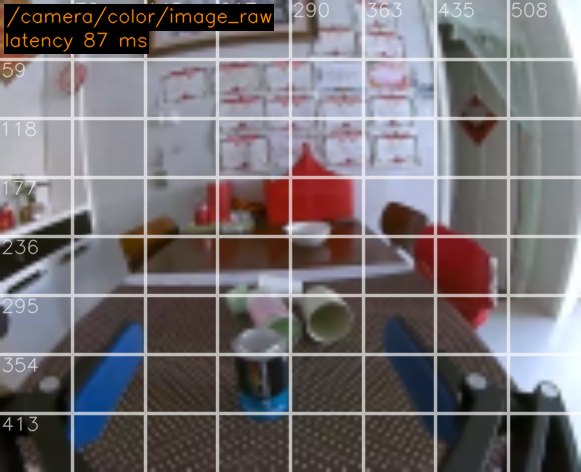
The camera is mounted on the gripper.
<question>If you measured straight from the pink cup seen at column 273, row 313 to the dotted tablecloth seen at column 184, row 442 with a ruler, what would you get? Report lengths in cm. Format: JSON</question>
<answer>{"result_cm": 25.2}</answer>
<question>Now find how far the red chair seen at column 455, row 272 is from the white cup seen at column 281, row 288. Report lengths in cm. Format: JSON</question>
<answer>{"result_cm": 51.5}</answer>
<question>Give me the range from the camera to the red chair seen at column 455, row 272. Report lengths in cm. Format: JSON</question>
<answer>{"result_cm": 75.6}</answer>
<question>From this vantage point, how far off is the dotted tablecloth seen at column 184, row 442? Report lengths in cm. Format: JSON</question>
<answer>{"result_cm": 28.5}</answer>
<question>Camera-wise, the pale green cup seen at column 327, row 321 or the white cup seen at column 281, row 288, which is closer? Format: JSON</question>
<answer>{"result": "pale green cup"}</answer>
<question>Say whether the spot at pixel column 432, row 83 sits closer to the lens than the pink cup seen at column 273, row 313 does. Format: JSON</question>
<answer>{"result": false}</answer>
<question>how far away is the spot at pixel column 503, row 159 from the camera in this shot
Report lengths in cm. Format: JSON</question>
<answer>{"result_cm": 187.3}</answer>
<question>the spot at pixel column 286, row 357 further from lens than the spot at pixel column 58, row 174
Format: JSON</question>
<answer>{"result": false}</answer>
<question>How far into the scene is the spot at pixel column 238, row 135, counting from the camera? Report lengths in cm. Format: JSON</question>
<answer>{"result_cm": 149.3}</answer>
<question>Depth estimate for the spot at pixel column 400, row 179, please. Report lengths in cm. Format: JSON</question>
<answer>{"result_cm": 158.9}</answer>
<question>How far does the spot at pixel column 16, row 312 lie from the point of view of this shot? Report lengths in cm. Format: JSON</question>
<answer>{"result_cm": 84.9}</answer>
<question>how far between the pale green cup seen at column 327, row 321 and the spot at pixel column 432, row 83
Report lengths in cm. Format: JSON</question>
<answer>{"result_cm": 159.3}</answer>
